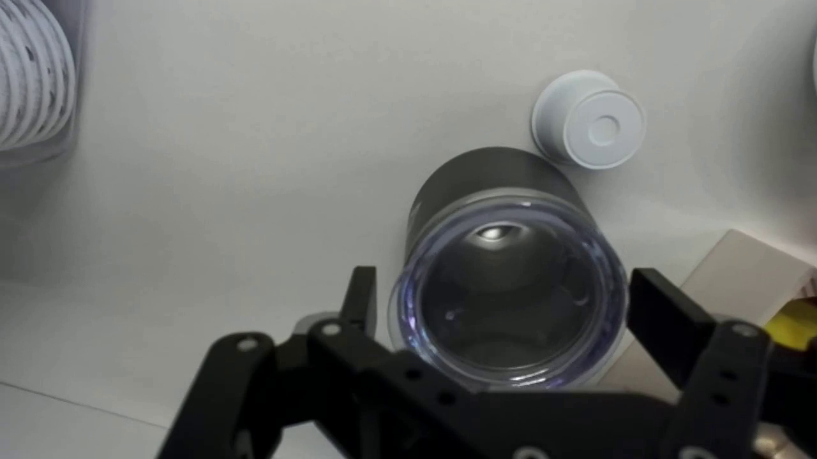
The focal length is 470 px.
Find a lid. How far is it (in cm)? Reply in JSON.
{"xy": [605, 126], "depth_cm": 21.2}
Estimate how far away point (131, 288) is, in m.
0.30
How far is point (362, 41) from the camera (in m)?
0.25
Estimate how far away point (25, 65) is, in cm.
22.4
